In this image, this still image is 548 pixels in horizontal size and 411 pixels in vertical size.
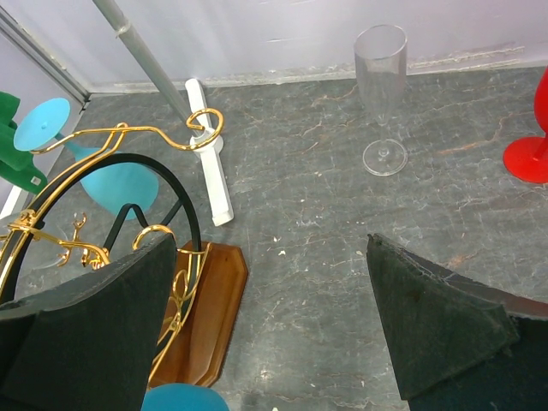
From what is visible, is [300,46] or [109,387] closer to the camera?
[109,387]

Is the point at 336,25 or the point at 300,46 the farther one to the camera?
the point at 300,46

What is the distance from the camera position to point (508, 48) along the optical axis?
0.525 meters

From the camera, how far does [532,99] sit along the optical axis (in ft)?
1.614

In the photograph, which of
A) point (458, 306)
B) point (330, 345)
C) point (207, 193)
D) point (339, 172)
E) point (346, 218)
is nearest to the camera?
point (458, 306)

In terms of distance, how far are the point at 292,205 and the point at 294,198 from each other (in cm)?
1.4

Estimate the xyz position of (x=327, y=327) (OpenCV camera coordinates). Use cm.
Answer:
(6.9, 15.5, 42.9)

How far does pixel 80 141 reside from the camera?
77.4 centimetres

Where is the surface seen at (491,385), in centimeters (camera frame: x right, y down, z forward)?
(4.4, 3.7, 6.8)

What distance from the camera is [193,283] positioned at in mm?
482

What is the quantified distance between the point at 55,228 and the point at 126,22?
446mm

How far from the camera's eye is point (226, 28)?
0.587m

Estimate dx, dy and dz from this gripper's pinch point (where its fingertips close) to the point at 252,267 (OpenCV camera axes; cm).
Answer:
(-3.0, 7.4, 34.9)

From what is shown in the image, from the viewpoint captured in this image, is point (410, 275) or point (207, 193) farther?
point (207, 193)

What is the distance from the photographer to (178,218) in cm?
58.1

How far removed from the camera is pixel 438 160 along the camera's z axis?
1.608 ft

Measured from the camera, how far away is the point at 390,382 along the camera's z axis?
1.250ft

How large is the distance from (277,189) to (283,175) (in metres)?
0.028

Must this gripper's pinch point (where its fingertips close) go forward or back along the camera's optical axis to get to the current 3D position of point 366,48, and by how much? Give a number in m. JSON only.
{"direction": "forward", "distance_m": 0.210}

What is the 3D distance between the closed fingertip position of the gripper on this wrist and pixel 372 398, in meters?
0.326

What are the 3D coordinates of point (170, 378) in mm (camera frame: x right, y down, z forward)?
(-137, 229, 441)

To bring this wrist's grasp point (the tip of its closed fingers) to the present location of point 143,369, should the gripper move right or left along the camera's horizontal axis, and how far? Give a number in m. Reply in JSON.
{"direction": "left", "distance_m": 0.042}

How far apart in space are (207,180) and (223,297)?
0.207 meters

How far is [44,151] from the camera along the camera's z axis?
0.352m

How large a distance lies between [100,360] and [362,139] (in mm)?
521

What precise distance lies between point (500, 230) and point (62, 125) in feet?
1.750

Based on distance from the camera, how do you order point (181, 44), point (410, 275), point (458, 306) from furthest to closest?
1. point (181, 44)
2. point (410, 275)
3. point (458, 306)
